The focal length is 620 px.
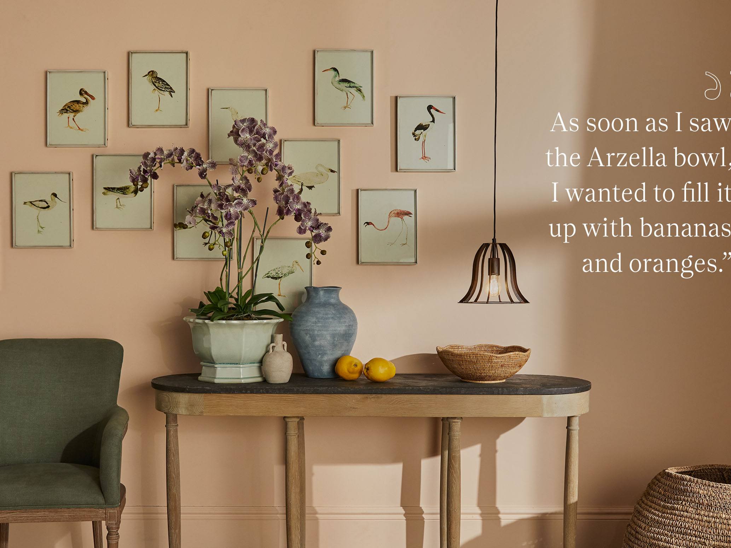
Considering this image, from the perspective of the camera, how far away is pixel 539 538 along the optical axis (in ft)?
8.58

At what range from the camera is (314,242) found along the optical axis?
2.40 meters

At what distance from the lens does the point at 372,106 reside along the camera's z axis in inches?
102

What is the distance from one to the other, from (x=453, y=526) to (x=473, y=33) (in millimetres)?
1982

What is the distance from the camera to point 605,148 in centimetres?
261

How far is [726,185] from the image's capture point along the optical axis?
8.53 feet

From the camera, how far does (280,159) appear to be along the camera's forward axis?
8.48ft

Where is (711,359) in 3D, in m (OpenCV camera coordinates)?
(1.46, 0.36, 2.60)

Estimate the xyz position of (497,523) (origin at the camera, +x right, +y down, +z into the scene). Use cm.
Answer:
(56, 106, 262)

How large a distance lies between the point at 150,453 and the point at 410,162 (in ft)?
5.45

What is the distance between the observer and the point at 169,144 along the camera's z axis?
2.62 meters

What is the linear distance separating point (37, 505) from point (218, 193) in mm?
1241

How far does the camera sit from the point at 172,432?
229 centimetres

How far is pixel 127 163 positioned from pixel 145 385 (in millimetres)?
946

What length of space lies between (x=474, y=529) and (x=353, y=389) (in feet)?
3.10

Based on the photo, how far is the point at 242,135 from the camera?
2375mm

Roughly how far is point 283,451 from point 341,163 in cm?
125

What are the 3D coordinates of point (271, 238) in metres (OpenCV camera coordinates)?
(-0.40, -0.15, 2.60)
